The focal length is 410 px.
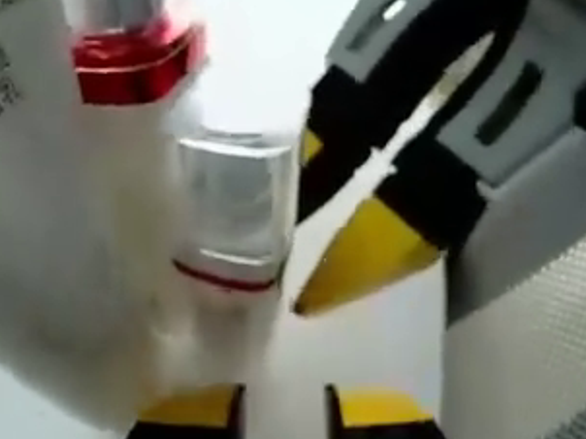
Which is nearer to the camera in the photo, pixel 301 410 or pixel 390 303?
pixel 301 410

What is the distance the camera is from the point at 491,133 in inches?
3.70

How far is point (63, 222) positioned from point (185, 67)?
4.3 cm

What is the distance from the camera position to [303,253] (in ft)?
0.676

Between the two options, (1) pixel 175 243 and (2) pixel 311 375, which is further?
(2) pixel 311 375

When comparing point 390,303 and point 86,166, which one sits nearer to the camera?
point 86,166

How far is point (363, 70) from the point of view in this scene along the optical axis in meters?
0.118

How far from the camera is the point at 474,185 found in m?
0.097

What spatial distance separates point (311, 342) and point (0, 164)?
0.496ft

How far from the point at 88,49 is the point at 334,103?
0.248 ft

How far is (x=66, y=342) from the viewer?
0.227 ft

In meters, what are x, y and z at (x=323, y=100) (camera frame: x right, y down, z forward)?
(0.010, -0.037, 0.125)

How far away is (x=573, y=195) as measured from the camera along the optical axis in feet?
0.535

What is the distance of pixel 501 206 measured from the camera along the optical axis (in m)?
0.201

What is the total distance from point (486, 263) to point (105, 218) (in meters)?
0.191

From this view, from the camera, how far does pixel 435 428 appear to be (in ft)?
0.260

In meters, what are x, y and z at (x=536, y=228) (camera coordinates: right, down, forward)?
(0.121, 0.005, 0.180)

